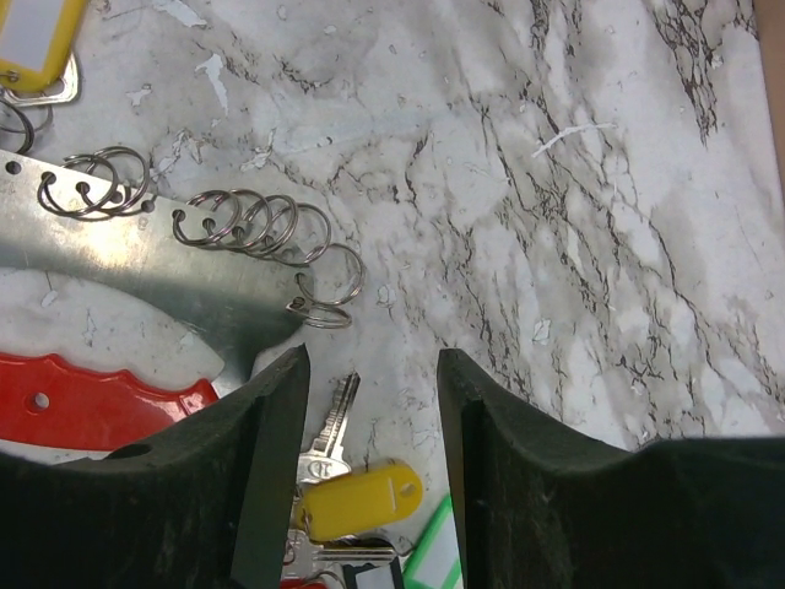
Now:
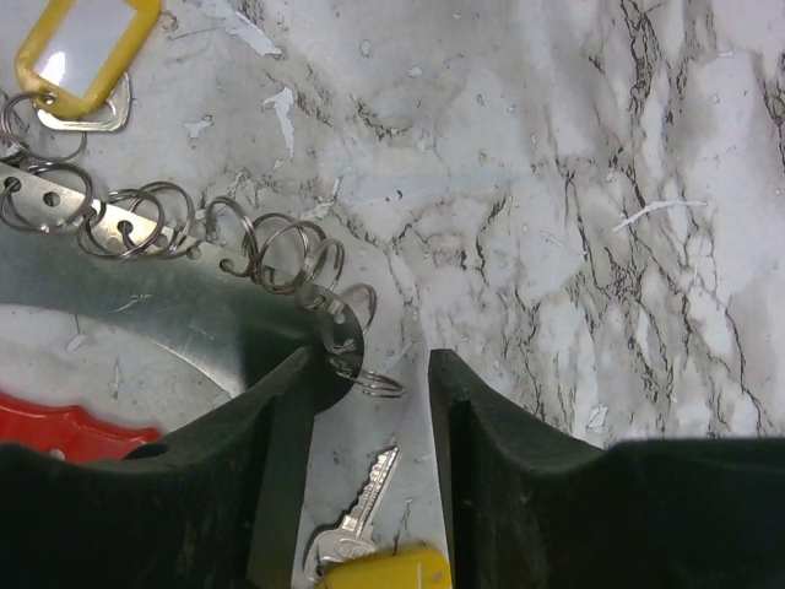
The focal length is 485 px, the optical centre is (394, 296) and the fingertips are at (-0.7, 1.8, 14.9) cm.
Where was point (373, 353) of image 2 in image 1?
[322, 286]
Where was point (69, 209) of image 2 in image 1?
[30, 175]
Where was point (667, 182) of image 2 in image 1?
[577, 108]
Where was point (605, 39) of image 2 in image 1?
out of view
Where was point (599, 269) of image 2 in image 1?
[523, 192]
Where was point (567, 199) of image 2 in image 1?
[485, 131]
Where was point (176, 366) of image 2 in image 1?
[142, 312]
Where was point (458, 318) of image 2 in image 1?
[397, 248]
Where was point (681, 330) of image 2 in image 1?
[609, 243]
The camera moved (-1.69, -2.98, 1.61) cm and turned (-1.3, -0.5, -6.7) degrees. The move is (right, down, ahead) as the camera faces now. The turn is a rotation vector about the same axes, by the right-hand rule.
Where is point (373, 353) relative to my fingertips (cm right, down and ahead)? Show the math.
Match in image 1: (322, 286)
Lens distortion: small
Corrected for the turn = (322, 286) rotated by (1.3, 0.5, 6.7) degrees = (329, 267)
Shift in y = 267 - 353 = -86 px
Pixels from centre = 267 - 296 = -29 px
Depth = (focal length · move down - pixels from centre · move ahead) / shift = (485 · (-2.98) - (-29) · 1.61) / (-86) = (-1445.3 - (-46.69)) / (-86) = -1398.61 / (-86) = 16.3 cm
Right of the camera = (x - centre x) · depth / focal length = (373 - 394) · 16.3 / 485 = -0.7 cm
Down from the camera = (y - centre y) · depth / focal length = (353 - 296) · 16.3 / 485 = 1.9 cm
Offset = (right, down, depth) - fingertips = (-0.7, 1.9, 16.3) - (-0.7, 1.8, 14.9) = (0.0, 0.1, 1.4) cm
Between the fingers? maybe
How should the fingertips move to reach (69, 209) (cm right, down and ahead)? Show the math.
Match in image 1: (30, 175)
Lens distortion: small
Corrected for the turn = (30, 175) rotated by (1.3, 0.5, 6.7) degrees = (51, 123)
Shift in y = 123 - 209 = -86 px
Pixels from centre = 123 - 296 = -173 px
Depth = (focal length · move down - pixels from centre · move ahead) / shift = (485 · (-2.98) - (-173) · 1.61) / (-86) = (-1445.3 - (-278.53)) / (-86) = -1166.77 / (-86) = 13.6 cm
Right of the camera ≈ -9.3 cm
Down from the camera ≈ -2.5 cm
Offset = (right, down, depth) - fingertips = (-9.3, -2.5, 13.6) - (-0.7, 1.8, 14.9) = (-8.6, -4.3, -1.3) cm
Between the fingers? no
